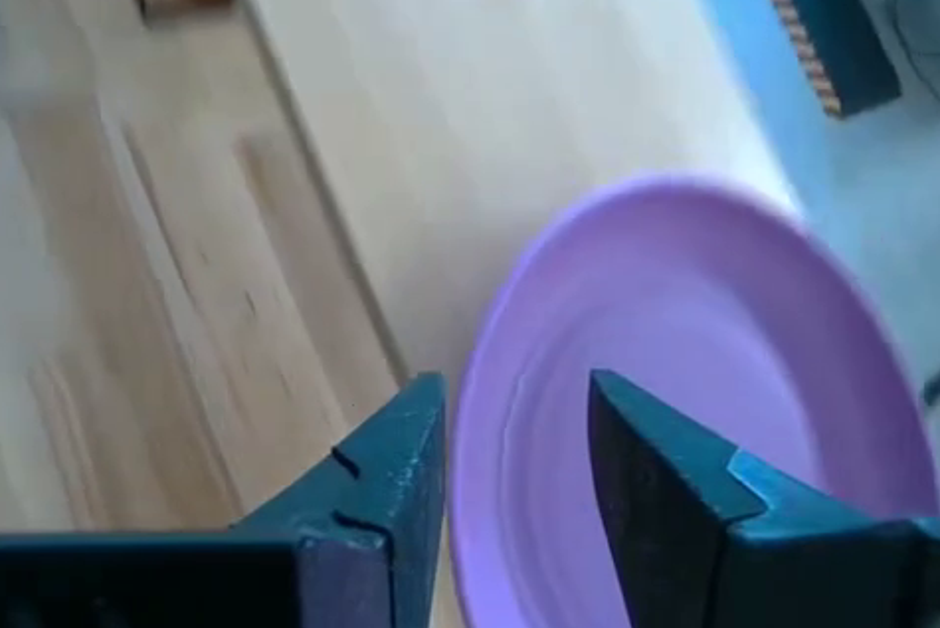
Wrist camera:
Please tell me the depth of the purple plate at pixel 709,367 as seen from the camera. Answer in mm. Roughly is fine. Approximately 236 mm
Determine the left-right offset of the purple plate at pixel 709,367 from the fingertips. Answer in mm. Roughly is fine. 80 mm to the right
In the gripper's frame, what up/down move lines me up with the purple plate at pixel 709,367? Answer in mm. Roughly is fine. 54 mm down
